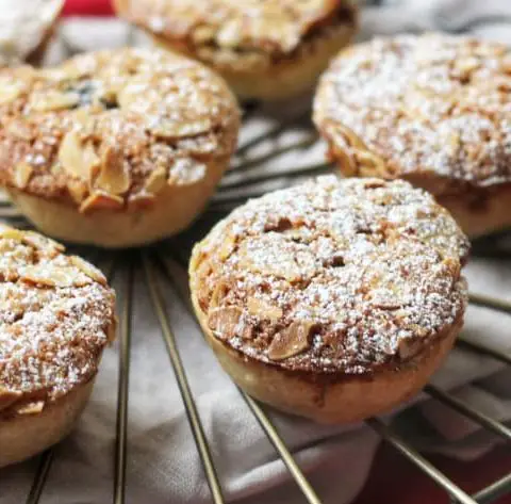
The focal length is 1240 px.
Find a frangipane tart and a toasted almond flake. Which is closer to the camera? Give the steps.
Frangipane tart: at (332, 295), depth ≈ 32.0 cm
Toasted almond flake: at (181, 128), depth ≈ 37.4 cm
Compare the depths: 32.0 < 37.4
Answer: frangipane tart
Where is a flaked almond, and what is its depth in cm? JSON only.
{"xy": [53, 275], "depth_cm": 32.5}
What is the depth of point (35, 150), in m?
0.369
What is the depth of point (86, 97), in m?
0.388
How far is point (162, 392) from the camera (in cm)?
34.4
